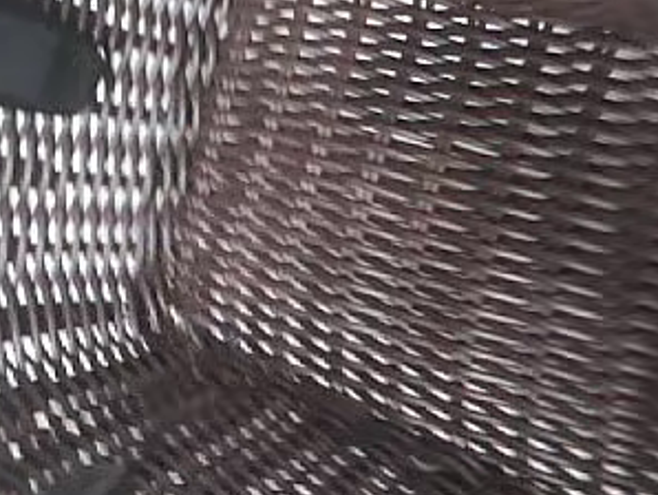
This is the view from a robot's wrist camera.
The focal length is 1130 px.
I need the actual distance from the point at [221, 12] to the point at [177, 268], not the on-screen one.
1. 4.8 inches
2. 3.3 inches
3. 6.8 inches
2.
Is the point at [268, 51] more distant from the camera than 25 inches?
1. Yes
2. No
2.
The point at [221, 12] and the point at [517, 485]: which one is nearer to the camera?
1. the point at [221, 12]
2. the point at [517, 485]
2.
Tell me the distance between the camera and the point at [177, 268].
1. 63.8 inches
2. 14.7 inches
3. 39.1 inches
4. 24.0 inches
2.
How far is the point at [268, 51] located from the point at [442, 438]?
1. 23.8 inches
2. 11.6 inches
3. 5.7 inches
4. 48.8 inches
3.
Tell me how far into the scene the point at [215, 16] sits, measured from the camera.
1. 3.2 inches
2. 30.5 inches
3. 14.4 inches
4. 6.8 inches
3.
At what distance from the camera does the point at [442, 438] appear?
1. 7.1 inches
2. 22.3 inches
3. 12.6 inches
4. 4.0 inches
3.
